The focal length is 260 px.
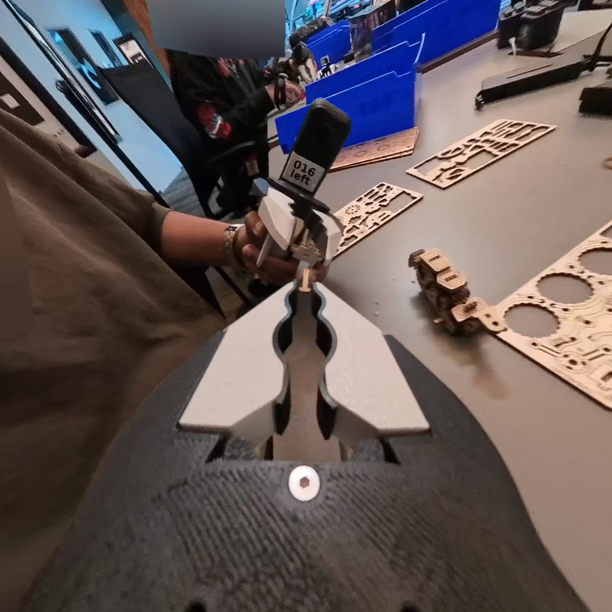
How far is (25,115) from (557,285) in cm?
97.1

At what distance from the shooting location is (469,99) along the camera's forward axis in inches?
19.54

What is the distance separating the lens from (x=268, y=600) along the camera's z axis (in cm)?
3.7

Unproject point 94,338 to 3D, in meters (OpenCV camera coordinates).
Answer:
(-0.178, 0.027, 0.216)

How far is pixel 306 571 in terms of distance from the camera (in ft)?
0.131

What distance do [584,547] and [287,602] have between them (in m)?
0.185

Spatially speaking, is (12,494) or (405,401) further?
(12,494)

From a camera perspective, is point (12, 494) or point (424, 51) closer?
point (12, 494)

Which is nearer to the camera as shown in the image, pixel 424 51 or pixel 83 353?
pixel 83 353

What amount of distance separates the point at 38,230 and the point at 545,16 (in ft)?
2.893

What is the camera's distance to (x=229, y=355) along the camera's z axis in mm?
84

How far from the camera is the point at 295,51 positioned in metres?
1.057

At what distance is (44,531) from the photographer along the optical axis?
0.153 metres

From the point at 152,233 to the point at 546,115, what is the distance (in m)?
0.592

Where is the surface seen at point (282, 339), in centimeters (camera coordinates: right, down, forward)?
(-0.9, 1.3, 10.1)

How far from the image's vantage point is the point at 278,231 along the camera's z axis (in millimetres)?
171

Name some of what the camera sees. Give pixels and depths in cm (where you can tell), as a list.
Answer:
- part-built wooden model (442,287): 20.8 cm
- grey table (430,232): 30.9 cm
- small wooden pin (305,282)

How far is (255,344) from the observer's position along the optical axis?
89mm
